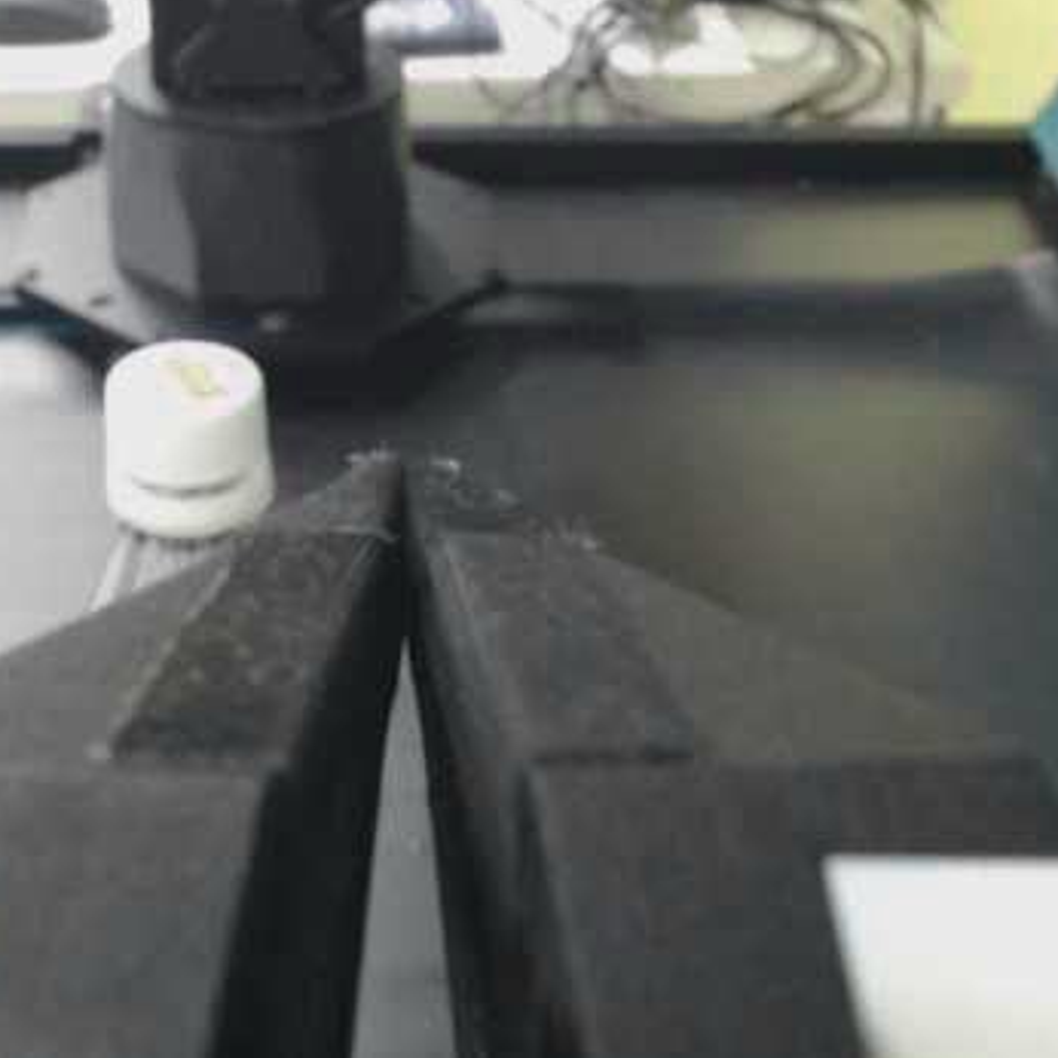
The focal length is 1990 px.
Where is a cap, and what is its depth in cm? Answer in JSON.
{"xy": [184, 426], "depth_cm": 37.4}
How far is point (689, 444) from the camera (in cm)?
74.0
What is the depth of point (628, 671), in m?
0.102
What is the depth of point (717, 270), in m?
0.872
